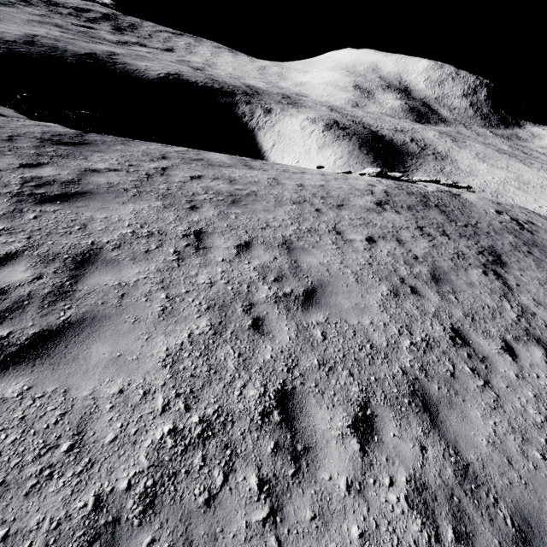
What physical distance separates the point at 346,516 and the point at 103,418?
2639mm

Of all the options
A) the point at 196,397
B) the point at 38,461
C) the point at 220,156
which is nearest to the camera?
the point at 38,461

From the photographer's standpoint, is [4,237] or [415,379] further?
[4,237]

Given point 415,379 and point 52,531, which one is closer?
point 52,531

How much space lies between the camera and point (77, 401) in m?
2.92

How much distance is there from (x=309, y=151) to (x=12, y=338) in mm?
79418

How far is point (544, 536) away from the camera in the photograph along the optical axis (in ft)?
9.70

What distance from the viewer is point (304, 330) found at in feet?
14.9

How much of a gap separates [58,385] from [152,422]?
1122 millimetres

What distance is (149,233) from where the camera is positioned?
18.7 ft

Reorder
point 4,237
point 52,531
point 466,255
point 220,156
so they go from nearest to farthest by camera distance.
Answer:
point 52,531 → point 4,237 → point 466,255 → point 220,156

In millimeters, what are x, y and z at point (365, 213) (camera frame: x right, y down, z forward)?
(3380, -2217, 10062)

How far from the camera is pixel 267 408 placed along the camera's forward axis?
334 cm

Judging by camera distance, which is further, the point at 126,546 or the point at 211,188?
the point at 211,188

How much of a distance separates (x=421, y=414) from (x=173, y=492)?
3.24m

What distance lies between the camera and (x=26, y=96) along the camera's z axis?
1196cm

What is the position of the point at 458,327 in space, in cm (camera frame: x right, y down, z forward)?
(383, 112, 566)

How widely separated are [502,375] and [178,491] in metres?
5.45

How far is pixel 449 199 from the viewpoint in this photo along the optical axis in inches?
608

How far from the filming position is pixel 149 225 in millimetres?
5902

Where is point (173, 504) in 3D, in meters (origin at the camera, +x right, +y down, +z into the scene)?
(-0.90, 2.07, 2.45)

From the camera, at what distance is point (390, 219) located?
10.2 meters

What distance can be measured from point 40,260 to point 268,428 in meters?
4.38
